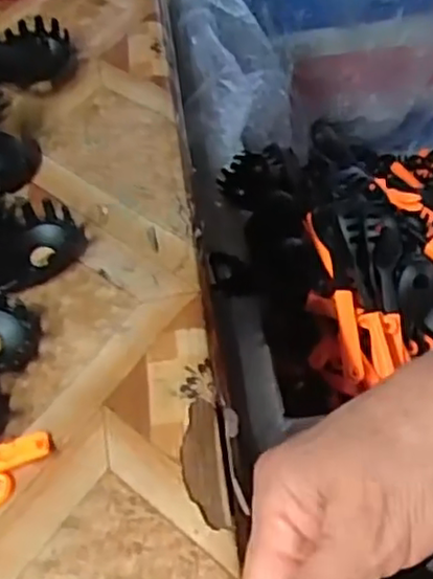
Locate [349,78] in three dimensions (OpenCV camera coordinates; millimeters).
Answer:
(232, -367, 1210)

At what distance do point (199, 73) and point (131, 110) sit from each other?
41.0 cm

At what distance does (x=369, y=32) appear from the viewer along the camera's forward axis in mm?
1157

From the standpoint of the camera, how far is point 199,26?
2.873ft

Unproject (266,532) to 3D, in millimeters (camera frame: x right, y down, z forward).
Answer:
(18, 85, 245)

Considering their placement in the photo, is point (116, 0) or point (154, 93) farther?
point (116, 0)

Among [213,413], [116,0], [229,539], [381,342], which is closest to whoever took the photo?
[229,539]

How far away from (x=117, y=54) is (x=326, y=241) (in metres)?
0.24

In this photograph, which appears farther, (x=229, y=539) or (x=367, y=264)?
(x=367, y=264)

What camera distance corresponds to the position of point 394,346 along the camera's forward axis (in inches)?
22.83

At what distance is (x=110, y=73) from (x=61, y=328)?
203 mm

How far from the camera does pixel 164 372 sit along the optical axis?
319 millimetres

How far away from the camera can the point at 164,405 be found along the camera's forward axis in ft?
1.01

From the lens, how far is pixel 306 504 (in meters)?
0.24

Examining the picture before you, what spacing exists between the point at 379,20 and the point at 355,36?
0.148ft

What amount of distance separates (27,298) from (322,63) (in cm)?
96.7

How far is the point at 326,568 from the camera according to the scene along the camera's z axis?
228 mm

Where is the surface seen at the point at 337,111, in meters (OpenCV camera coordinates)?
(0.206, -0.302, 1.184)

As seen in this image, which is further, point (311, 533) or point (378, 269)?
point (378, 269)

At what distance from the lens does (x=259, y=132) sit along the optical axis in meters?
0.91

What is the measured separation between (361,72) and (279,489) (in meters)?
1.08

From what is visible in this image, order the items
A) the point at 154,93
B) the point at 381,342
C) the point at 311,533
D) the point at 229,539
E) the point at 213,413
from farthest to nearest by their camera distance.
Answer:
the point at 381,342
the point at 154,93
the point at 213,413
the point at 229,539
the point at 311,533

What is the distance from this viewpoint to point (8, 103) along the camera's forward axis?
45.2 cm
